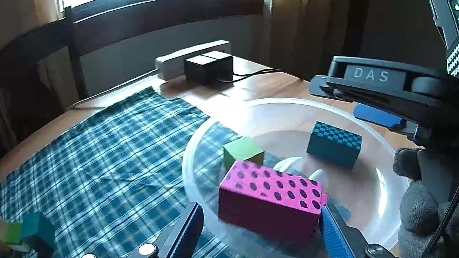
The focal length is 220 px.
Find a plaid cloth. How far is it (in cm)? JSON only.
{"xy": [107, 182], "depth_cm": 19.5}
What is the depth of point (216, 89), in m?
0.371
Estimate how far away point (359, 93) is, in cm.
11.1
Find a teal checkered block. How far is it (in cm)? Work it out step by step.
Pixel: (332, 144)
Edges: (329, 161), (340, 128)
Size in the image = √((340 − 329)² + (161 − 128)²) = 35 px
Actual size ≈ 4.0 cm
Depth = focal length × actual size ÷ size in the image = 220 × 4.0 ÷ 35 = 25.1 cm
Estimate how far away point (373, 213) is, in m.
0.191
